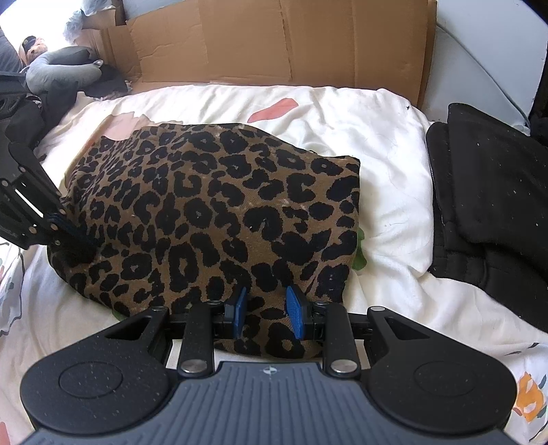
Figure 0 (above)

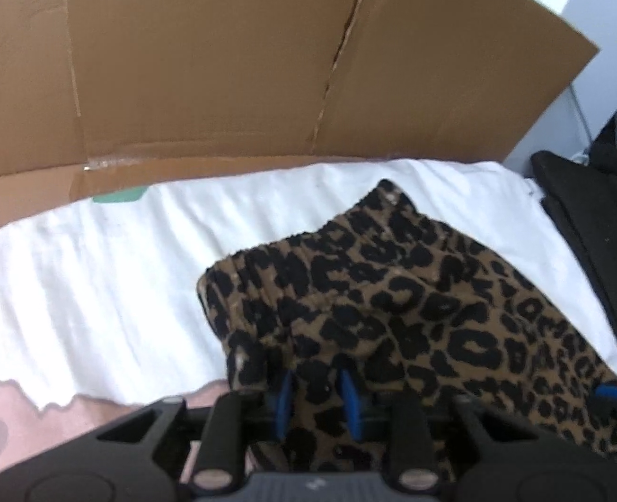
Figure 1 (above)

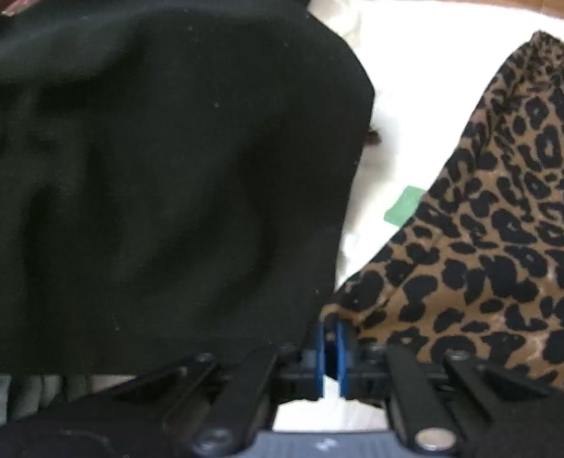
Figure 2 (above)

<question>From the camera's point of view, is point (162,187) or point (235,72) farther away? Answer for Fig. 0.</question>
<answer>point (235,72)</answer>
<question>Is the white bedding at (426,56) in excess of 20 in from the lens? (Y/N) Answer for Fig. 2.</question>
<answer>N</answer>
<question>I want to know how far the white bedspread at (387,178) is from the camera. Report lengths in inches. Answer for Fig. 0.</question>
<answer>roughly 8.7 in</answer>
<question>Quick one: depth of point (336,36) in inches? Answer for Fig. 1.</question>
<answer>roughly 9.3 in</answer>
